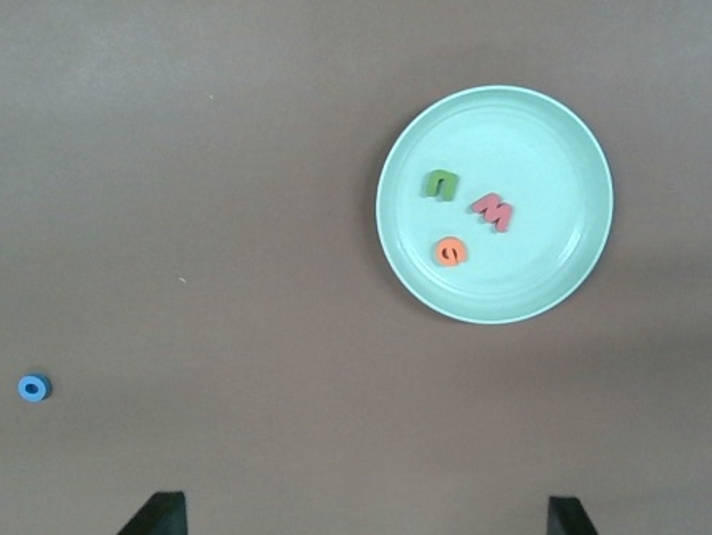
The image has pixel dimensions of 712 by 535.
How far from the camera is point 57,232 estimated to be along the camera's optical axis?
1.833 feet

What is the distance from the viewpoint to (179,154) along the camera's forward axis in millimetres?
538

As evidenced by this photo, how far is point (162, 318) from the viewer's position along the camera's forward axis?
570 millimetres

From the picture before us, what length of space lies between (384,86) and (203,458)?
0.383 meters

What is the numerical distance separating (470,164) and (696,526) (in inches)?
17.06

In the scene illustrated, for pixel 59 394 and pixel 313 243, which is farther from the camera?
pixel 59 394

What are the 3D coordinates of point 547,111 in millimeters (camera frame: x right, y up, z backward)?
(156, 126, -489)

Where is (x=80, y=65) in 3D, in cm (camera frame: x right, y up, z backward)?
(-22.4, 16.5, -52.7)

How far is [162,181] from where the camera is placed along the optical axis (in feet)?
1.782

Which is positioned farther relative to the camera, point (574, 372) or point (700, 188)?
point (574, 372)

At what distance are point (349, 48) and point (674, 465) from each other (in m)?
0.494

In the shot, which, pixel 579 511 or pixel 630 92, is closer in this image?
pixel 579 511

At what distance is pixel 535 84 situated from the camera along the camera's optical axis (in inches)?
19.91

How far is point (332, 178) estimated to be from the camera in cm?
53.4

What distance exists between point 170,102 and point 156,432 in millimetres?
303

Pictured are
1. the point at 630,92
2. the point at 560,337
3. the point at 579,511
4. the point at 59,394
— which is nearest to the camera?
the point at 579,511

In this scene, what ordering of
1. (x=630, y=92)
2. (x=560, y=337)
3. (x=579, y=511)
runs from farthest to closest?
(x=560, y=337)
(x=630, y=92)
(x=579, y=511)

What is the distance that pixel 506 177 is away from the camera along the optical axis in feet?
1.697

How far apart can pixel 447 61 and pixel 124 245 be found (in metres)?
0.320

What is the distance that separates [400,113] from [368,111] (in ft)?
0.087

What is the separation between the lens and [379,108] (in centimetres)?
51.9

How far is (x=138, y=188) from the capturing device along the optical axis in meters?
0.546

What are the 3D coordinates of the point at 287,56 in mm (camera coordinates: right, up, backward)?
(-55, 173, -515)
